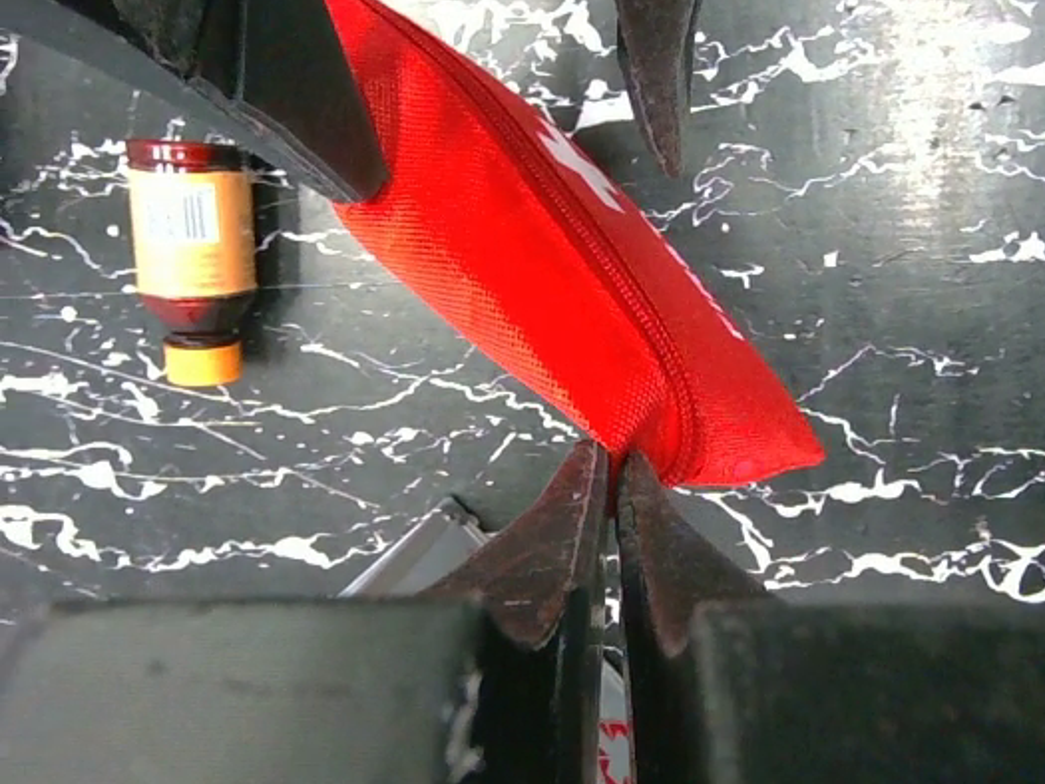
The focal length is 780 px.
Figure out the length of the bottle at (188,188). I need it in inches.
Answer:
3.9 in
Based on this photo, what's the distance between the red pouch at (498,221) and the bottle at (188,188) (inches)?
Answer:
7.7 in
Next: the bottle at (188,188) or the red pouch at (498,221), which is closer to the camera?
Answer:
The red pouch
